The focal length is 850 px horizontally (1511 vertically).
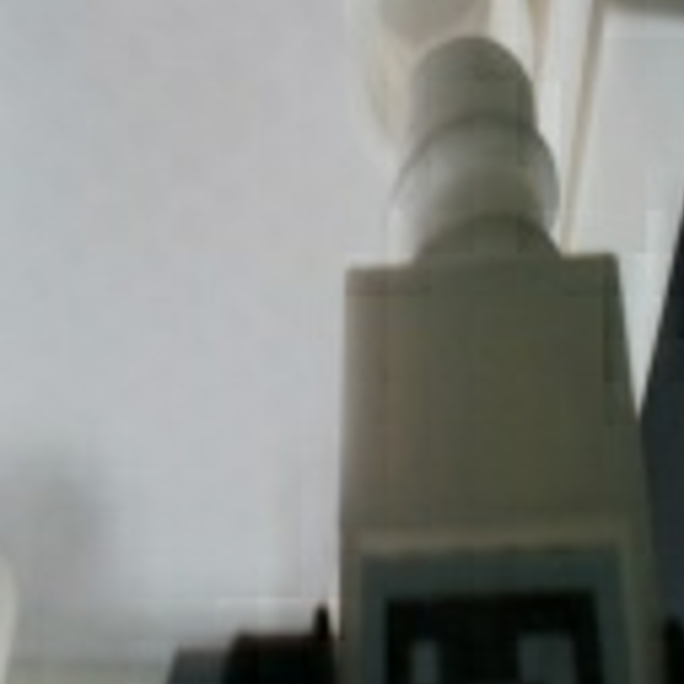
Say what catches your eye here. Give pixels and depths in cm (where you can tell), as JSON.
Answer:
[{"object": "panel", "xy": [126, 245], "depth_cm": 19.5}, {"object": "leg", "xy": [487, 352]}]

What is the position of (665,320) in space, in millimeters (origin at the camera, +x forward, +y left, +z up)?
(206, -81, 3)

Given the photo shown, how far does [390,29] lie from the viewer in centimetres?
14.8

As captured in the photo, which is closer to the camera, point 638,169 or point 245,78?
point 638,169

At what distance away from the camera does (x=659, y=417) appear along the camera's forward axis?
219mm

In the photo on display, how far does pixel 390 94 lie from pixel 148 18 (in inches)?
2.09

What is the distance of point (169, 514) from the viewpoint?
9.04 inches

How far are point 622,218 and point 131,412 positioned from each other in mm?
121

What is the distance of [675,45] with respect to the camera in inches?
5.65

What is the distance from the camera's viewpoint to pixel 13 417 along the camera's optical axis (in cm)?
21.6

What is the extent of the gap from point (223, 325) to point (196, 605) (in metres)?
0.059

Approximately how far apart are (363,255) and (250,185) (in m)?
0.027

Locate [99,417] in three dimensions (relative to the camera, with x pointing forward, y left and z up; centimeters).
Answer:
(21.6, 5.8, -1.0)

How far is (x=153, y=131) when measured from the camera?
0.601ft

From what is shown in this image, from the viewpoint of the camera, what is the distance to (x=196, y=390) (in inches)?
8.40

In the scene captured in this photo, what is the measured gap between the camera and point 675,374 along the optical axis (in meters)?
0.212

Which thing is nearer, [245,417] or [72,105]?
[72,105]

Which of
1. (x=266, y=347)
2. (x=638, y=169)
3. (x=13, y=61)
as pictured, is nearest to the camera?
(x=638, y=169)
